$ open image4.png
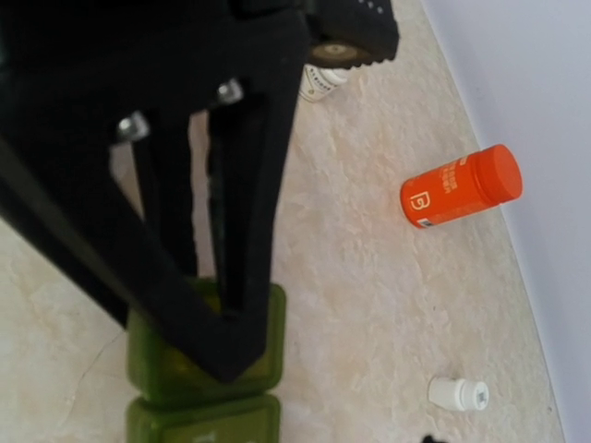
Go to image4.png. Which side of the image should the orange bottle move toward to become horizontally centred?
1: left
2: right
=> 1
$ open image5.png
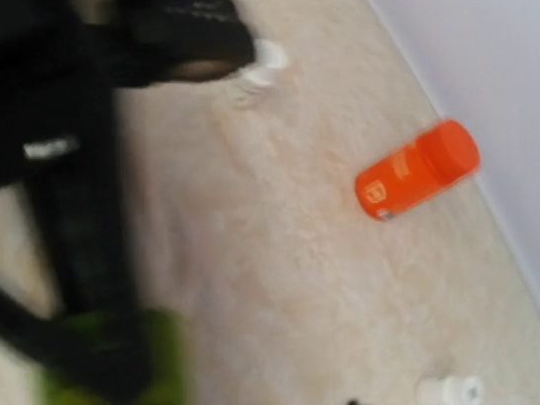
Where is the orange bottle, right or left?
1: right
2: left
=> 1
